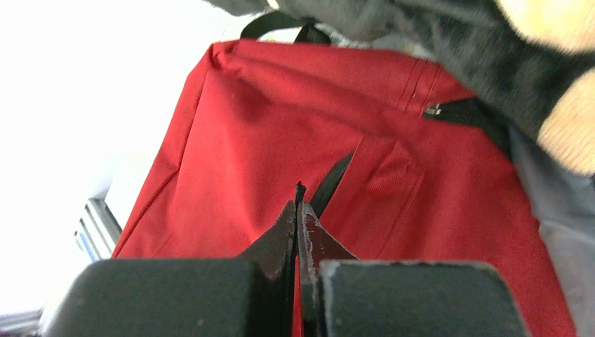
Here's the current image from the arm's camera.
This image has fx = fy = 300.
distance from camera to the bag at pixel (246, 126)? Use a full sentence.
Looking through the camera, the bag at pixel (246, 126) is about 21.6 centimeters away.
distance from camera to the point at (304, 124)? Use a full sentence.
Looking through the camera, the point at (304, 124) is about 21.3 centimeters away.
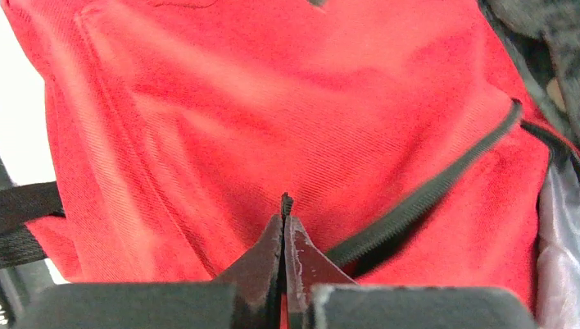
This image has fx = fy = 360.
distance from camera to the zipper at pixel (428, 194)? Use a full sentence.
Looking through the camera, the zipper at pixel (428, 194) is about 15.2 centimeters away.
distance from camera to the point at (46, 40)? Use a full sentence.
Looking through the camera, the point at (46, 40) is about 16.2 centimeters away.
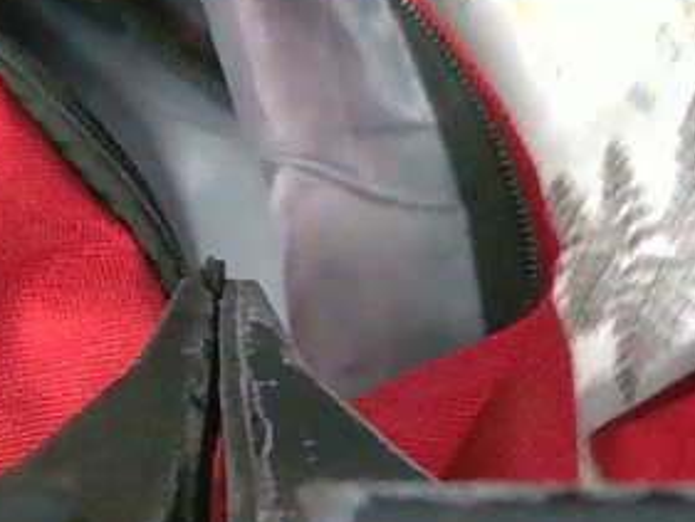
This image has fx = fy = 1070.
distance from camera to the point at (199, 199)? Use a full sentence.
Looking through the camera, the point at (199, 199) is about 20.2 centimeters away.
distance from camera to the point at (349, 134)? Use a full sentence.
Looking through the camera, the point at (349, 134) is about 19.6 centimeters away.
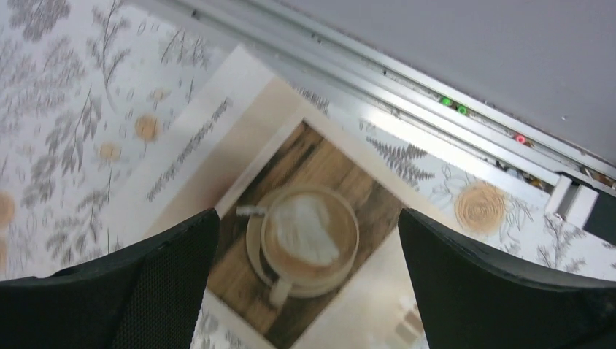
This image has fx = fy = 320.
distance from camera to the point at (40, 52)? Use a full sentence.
Looking through the camera, the point at (40, 52) is about 26.5 centimeters away.
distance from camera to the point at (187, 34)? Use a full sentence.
Looking through the camera, the point at (187, 34) is about 26.1 centimeters away.
